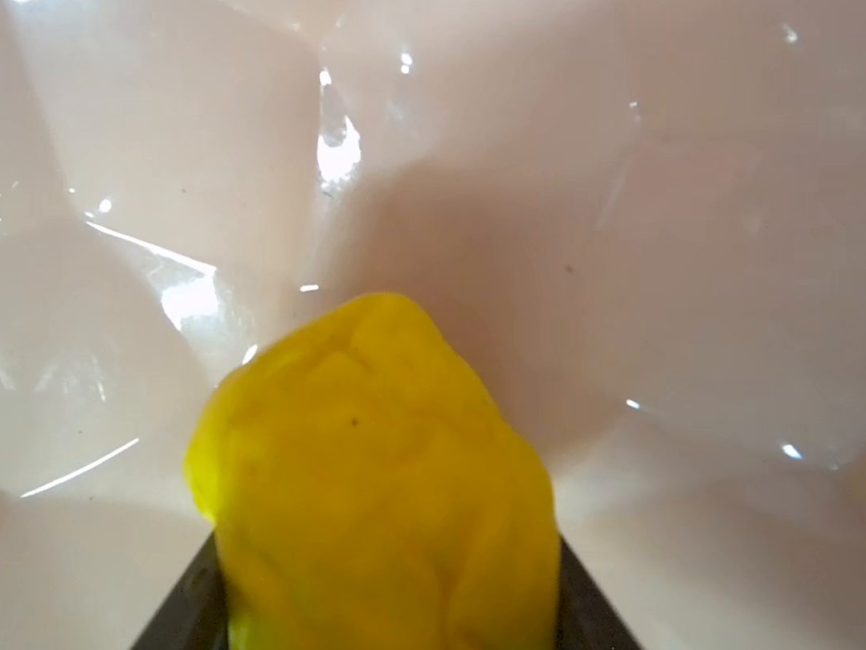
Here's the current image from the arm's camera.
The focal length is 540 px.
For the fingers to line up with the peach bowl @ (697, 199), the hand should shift 0.060 meters right.
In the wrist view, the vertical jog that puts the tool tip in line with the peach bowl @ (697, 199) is 0.051 meters up.
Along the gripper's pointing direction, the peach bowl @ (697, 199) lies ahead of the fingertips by 0.029 meters.
